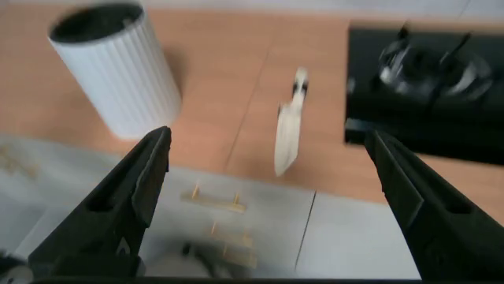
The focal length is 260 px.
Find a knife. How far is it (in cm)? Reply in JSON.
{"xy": [291, 109], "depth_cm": 50.6}
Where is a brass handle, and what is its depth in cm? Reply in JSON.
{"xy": [32, 170], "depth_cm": 82.4}
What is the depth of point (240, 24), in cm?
72.6
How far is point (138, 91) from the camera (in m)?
0.434
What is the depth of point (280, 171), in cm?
44.1
